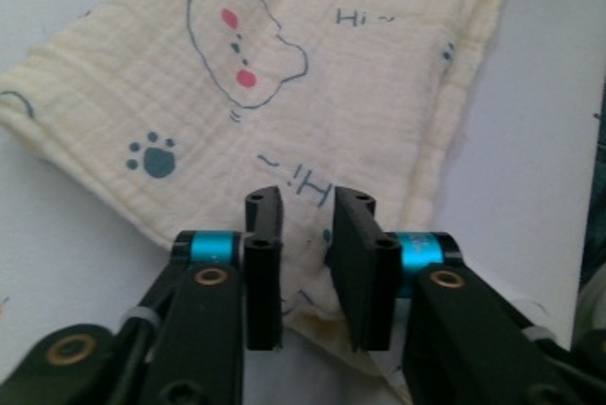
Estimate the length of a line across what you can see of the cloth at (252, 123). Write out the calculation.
Physical span: about 13.7 cm
Edges: (33, 49), (437, 186)
Apparent span = sqrt((437 - 33)^2 + (186 - 49)^2) = 427 px
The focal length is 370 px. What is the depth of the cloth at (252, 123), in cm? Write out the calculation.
Distance = focal length * physical span / apparent span = 370 * 13.7 / 427 = 11.9 cm
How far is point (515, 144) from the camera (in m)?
0.142
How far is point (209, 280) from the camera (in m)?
0.071
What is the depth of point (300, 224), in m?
0.102
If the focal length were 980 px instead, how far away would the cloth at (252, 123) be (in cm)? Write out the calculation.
Distance = focal length * physical span / apparent span = 980 * 13.7 / 427 = 31.4 cm
